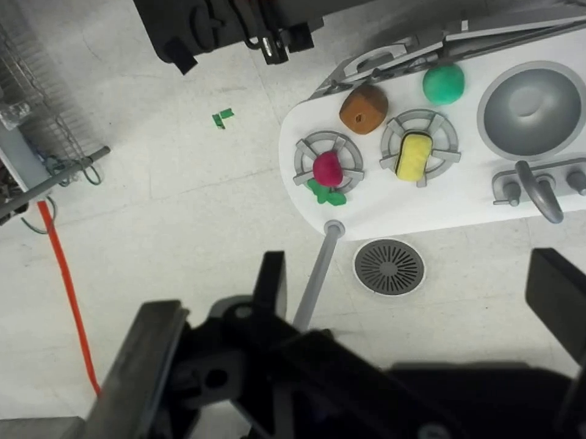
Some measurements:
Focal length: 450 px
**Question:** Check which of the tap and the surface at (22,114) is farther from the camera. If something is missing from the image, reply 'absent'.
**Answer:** surface at (22,114)

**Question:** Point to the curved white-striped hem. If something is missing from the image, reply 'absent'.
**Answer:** absent

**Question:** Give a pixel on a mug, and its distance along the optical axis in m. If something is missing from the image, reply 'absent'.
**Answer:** absent

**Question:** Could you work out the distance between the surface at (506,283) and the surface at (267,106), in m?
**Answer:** 0.97

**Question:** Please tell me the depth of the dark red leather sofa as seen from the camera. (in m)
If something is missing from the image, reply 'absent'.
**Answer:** absent

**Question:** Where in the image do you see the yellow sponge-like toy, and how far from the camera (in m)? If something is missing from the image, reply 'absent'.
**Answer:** (413,157), 0.74 meters

